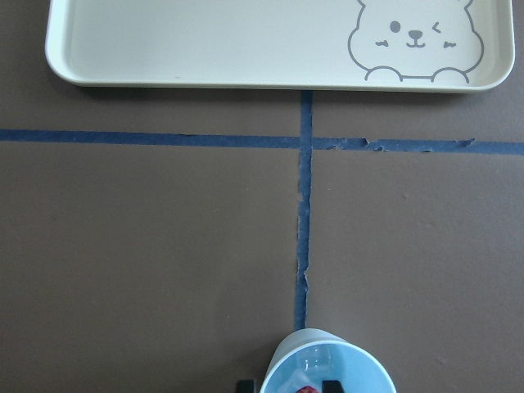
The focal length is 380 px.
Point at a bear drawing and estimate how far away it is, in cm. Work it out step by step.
Location: (416, 53)
Opposite edges: (348, 41), (482, 41)
Apparent size = 482 - 348 = 134 px
Physical size ≈ 11.2 cm
Depth = focal length * physical size / apparent size = 380 * 11.2 / 134 = 31.8 cm
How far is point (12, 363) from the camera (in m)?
0.287
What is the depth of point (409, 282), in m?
0.293
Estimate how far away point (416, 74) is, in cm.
31.2
